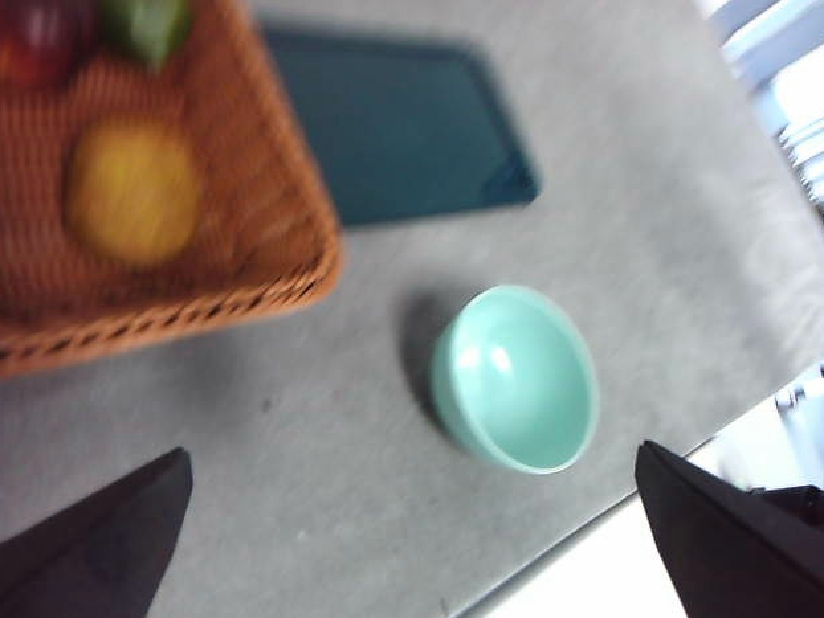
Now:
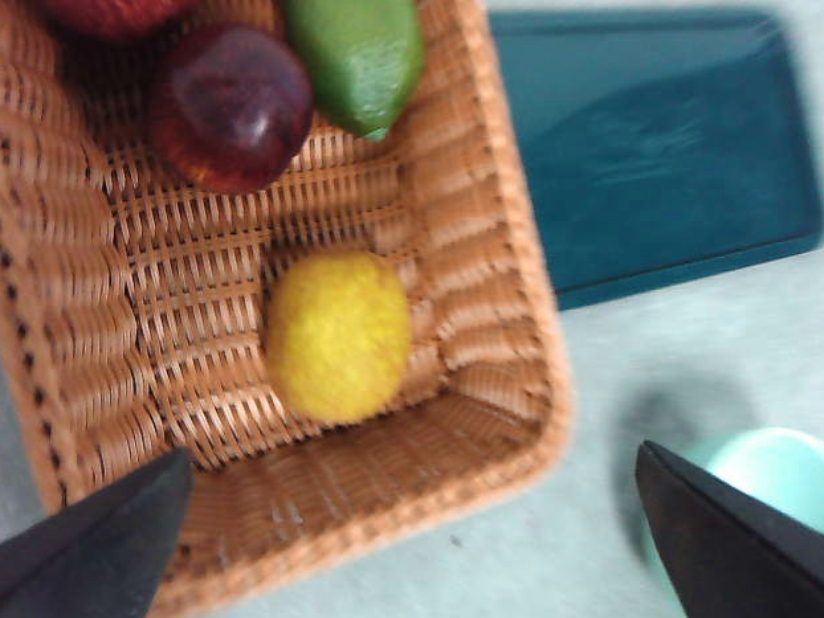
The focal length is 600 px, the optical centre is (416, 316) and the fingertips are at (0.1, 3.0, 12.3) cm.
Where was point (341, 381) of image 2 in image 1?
[136, 212]
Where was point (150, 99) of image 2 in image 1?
out of view
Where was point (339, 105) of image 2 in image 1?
[123, 35]
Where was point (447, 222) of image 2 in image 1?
[226, 138]
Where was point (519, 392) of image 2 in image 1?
[299, 248]
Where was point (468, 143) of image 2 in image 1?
[233, 75]
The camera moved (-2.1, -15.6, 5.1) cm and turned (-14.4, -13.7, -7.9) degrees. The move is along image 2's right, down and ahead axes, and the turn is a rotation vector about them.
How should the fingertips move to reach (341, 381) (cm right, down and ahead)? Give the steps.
Match in image 1: (136, 212)
Lens distortion: small
Corrected for the turn = (136, 212) rotated by (14.4, 13.7, 7.9) degrees = (307, 32)
Shift in y = 32 − 381 = -349 px
Pixels from centre = 32 − 316 = -284 px
Depth = (focal length × move down − pixels from centre × move ahead) / shift = (600 × (-15.6) − (-284) × 5.1) / (-349) = (-9360 − (-1448.4)) / (-349) = -7911.6 / (-349) = 22.7 cm
Right of the camera = (x − centre x) × depth / focal length = (341 − 416) × 22.7 / 600 = -2.8 cm
Down from the camera = (y − centre y) × depth / focal length = (381 − 316) × 22.7 / 600 = 2.5 cm
Offset = (right, down, depth) − fingertips = (-2.8, 2.5, 22.7) − (0.1, 3.0, 12.3) = (-2.9, -0.5, 10.4) cm
Between the fingers? no
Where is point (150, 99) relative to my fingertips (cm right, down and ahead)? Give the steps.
Match in image 1: out of view, so can't triangulate
Estimated depth ≈ 22.1 cm
Right of the camera = (x − centre x) × depth / focal length = (150 − 416) × 22.1 / 600 = -9.8 cm
Down from the camera = (y − centre y) × depth / focal length = (99 − 316) × 22.1 / 600 = -8.0 cm
Offset = (right, down, depth) − fingertips = (-9.8, -8.0, 22.1) − (0.1, 3.0, 12.3) = (-9.9, -11.0, 9.8) cm
Between the fingers? no
